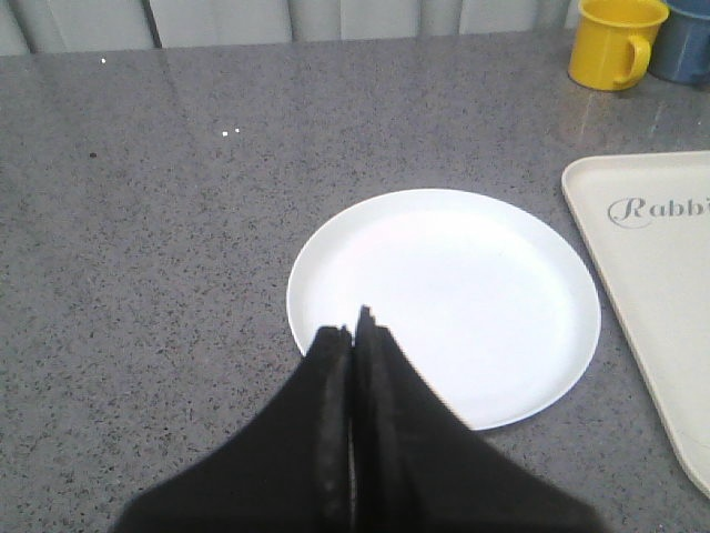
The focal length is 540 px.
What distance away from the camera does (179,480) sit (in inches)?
2.44

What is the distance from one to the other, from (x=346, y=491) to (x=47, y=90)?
2.094 ft

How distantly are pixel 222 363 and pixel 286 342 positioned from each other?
1.56 inches

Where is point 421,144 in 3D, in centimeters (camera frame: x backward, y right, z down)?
(-47.8, 5.7, -8.5)

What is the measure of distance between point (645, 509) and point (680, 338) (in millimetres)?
107

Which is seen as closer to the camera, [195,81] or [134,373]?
[134,373]

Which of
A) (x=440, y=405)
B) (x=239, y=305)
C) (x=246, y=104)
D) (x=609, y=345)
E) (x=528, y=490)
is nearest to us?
(x=528, y=490)

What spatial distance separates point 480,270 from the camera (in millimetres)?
369

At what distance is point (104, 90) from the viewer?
0.575 meters

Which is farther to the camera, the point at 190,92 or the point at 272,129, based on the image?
the point at 190,92

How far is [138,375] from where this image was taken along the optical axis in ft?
1.058

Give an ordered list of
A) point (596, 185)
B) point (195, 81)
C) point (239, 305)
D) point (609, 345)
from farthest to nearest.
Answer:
point (195, 81)
point (596, 185)
point (239, 305)
point (609, 345)

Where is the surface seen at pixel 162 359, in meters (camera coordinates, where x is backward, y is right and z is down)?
(-0.330, -0.117, 0.071)

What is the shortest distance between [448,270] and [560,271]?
0.233 feet

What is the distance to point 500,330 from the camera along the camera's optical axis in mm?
333

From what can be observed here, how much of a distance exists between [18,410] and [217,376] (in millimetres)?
112

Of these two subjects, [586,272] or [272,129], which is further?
[272,129]

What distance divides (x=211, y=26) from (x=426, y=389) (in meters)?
0.615

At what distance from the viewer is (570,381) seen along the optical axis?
0.941ft

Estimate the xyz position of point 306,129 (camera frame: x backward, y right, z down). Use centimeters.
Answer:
(-50.4, -4.6, -10.4)

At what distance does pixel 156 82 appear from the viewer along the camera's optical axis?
58.1cm

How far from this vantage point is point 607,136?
1.537ft

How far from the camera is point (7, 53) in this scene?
2.101 ft
